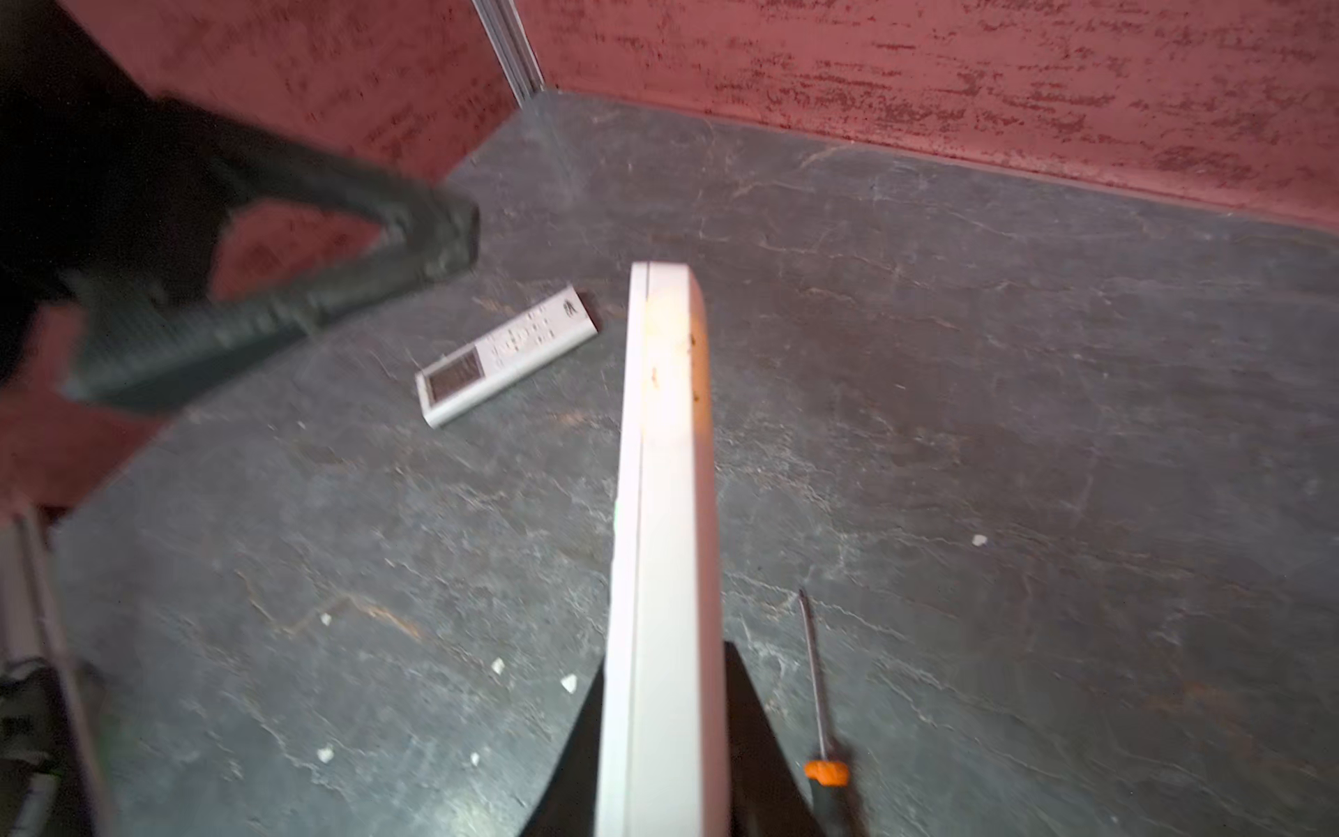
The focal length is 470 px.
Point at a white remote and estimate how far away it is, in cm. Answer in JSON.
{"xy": [555, 326], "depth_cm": 39.5}
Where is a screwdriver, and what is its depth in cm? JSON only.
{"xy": [830, 774], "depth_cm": 21.0}
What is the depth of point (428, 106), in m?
0.62
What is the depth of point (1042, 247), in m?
0.34
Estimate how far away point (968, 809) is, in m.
0.21
